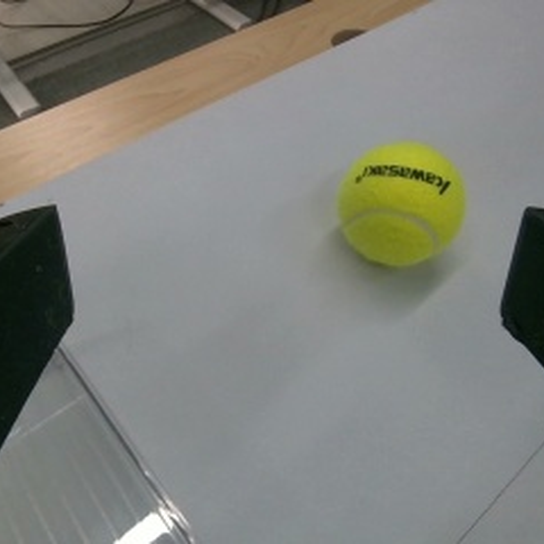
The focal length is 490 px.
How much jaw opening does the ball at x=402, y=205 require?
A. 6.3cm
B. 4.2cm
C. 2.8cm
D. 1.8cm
A
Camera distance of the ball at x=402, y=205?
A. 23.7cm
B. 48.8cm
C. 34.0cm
A
